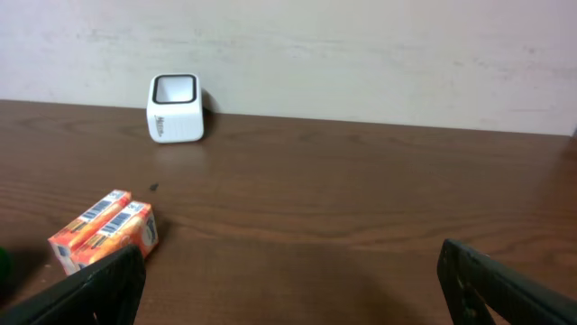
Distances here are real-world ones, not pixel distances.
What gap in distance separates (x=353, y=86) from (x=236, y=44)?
239mm

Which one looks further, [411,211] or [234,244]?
[411,211]

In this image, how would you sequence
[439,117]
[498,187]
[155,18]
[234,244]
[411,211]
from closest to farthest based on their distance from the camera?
[234,244] → [411,211] → [498,187] → [155,18] → [439,117]

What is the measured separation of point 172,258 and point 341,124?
419 millimetres

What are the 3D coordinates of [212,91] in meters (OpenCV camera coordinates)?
(-0.150, -0.142, 0.598)

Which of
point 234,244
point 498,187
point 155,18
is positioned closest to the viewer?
point 234,244

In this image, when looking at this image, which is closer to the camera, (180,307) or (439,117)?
(180,307)

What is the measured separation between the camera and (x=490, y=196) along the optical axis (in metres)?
0.409

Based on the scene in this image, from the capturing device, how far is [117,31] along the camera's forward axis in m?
0.547

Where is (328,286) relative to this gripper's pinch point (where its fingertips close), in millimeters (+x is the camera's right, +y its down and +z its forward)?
(40, 83, 179)

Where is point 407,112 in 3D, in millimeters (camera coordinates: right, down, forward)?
(251, -100, 599)

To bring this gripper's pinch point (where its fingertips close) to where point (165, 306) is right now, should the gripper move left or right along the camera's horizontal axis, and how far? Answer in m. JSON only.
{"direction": "left", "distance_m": 0.104}

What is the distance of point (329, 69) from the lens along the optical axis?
1.847 ft

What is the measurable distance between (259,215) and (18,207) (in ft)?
0.947

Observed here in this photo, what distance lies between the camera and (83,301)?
0.068m

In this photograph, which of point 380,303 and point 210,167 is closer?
point 380,303

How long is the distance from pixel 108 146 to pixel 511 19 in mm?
723

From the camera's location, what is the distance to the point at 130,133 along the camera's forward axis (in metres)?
0.526

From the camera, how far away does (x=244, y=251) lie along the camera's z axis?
12.01 inches

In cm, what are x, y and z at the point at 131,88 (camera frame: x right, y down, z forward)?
(-32.1, -15.0, 60.4)

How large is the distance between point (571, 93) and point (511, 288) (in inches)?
28.59

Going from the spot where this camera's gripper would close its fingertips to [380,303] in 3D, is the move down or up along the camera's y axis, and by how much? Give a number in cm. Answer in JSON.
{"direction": "down", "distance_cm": 9.3}

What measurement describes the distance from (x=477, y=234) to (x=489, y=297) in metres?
0.326

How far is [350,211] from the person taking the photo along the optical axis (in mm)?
367

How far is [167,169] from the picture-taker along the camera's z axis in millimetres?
431

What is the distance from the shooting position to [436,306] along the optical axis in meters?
0.261

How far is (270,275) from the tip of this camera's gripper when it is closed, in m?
0.202
